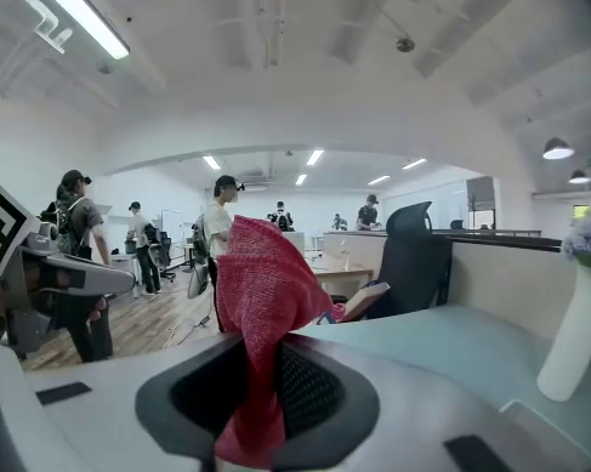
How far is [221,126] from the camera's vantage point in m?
2.084

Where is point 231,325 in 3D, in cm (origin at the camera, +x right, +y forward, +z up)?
(-3.7, 9.7, -5.4)

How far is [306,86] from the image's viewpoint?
7.020 feet

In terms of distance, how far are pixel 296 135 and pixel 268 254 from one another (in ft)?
8.353

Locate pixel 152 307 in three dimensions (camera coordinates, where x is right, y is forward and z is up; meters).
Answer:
(-2.002, 1.989, -1.028)

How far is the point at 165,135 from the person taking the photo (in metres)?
1.973

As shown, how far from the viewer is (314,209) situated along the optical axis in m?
4.812

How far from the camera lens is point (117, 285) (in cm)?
14.1

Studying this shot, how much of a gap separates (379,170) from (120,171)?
19.291ft

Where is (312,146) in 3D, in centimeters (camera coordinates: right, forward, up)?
(25.3, 236.2, 121.0)

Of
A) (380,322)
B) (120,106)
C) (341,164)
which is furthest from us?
(341,164)

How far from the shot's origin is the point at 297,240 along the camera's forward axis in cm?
150.7

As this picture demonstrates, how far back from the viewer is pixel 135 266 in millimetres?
2352

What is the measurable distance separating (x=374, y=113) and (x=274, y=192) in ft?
9.484

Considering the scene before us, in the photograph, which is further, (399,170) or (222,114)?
(399,170)

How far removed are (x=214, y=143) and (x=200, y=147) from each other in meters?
0.191

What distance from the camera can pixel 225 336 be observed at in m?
0.086

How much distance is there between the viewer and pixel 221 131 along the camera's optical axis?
6.876 feet

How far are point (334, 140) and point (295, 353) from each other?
107.92 inches

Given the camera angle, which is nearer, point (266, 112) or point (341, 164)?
point (266, 112)

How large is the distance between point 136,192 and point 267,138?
110.91 inches

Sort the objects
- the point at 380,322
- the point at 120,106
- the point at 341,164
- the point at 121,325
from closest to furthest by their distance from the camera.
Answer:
1. the point at 380,322
2. the point at 121,325
3. the point at 120,106
4. the point at 341,164

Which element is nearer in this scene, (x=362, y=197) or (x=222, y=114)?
(x=222, y=114)
